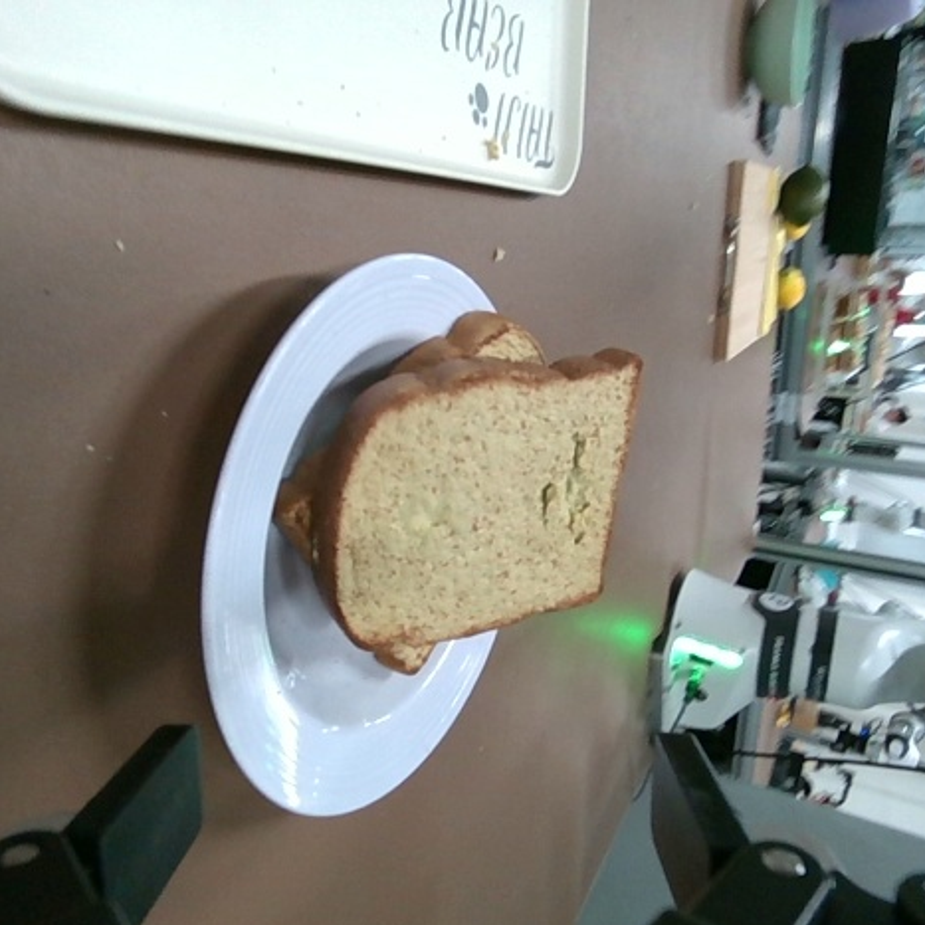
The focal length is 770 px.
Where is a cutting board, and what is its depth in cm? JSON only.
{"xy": [755, 242], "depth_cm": 101.8}
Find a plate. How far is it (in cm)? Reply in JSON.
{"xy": [327, 731], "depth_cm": 29.4}
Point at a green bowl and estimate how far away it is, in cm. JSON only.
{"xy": [777, 44], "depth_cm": 86.0}
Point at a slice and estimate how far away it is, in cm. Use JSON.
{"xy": [468, 470], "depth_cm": 28.0}
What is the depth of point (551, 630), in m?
0.574
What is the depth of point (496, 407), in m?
0.278
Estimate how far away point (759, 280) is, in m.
1.074
